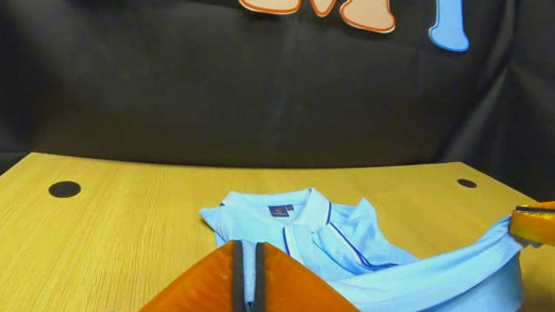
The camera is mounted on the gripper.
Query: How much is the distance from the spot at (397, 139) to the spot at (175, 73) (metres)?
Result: Close to 0.486 meters.
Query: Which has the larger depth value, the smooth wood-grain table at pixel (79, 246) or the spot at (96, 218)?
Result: the spot at (96, 218)
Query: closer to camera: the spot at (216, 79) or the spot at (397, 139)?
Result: Going with the spot at (216, 79).
